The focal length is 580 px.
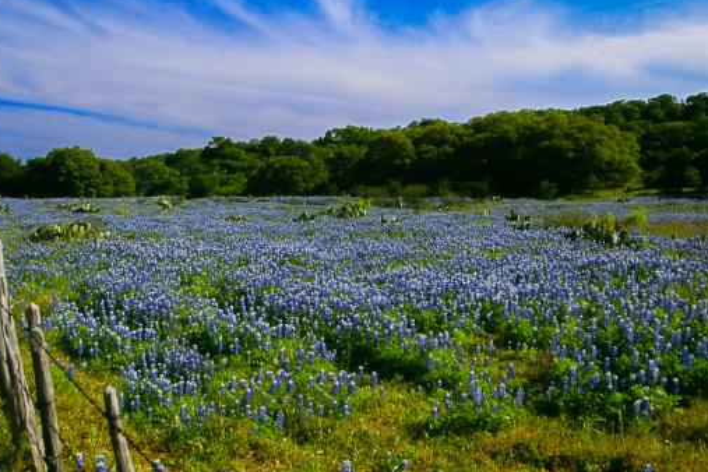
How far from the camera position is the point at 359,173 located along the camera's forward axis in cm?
6328

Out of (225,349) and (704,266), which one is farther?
(704,266)

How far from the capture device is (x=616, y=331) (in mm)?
7329

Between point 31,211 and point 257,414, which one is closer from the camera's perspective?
point 257,414

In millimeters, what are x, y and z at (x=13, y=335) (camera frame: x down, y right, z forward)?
(834, -2847, 4744)

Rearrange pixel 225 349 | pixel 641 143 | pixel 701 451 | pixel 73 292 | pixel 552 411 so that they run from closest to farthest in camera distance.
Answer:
pixel 701 451 → pixel 552 411 → pixel 225 349 → pixel 73 292 → pixel 641 143

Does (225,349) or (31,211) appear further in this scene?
(31,211)

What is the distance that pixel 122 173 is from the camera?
78581 mm

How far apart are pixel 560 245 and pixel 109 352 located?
10.6m

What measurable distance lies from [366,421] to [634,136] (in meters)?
67.4

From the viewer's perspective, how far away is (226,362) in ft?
22.8

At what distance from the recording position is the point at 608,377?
5873 millimetres

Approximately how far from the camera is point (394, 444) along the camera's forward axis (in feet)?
16.9

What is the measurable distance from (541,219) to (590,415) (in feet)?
54.6

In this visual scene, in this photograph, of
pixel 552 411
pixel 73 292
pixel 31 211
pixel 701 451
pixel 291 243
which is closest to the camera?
pixel 701 451

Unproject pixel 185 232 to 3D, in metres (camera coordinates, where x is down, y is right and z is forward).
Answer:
(-0.11, -5.41, 18.33)

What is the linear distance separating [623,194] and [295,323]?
45663 millimetres

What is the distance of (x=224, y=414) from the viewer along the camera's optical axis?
5582 mm

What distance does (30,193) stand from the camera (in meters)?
72.1

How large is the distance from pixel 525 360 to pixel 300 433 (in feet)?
10.1

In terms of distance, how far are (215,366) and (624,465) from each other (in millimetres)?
4246

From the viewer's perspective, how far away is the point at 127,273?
10.9 meters

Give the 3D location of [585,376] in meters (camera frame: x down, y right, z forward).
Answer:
(1.46, 2.41, 6.17)
